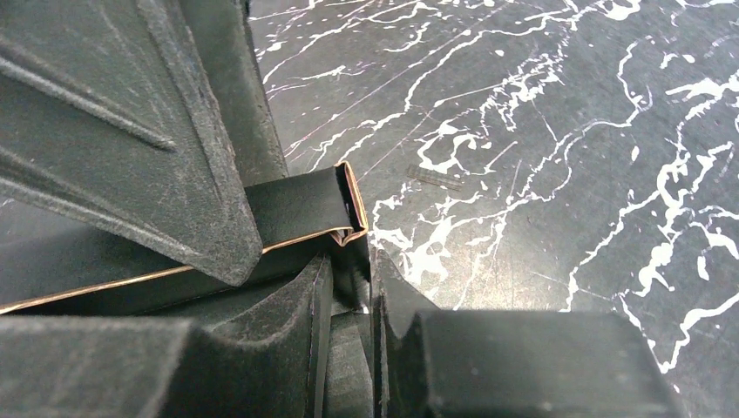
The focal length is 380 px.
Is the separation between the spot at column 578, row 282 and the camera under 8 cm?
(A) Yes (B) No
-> (B)
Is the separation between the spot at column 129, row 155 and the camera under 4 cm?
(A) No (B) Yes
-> (A)
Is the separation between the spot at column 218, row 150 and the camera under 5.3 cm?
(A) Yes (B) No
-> (B)
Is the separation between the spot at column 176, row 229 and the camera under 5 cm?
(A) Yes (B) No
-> (B)
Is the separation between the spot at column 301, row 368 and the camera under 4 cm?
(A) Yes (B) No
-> (B)
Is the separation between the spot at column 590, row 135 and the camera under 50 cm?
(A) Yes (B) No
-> (A)
